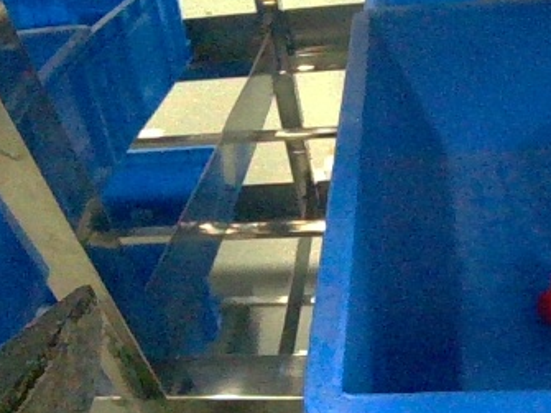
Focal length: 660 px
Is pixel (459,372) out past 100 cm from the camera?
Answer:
no
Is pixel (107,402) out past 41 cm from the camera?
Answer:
yes
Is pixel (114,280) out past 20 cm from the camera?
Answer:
yes
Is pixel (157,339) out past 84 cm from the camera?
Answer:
no
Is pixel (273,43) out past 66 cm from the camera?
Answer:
yes
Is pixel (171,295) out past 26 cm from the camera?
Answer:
yes
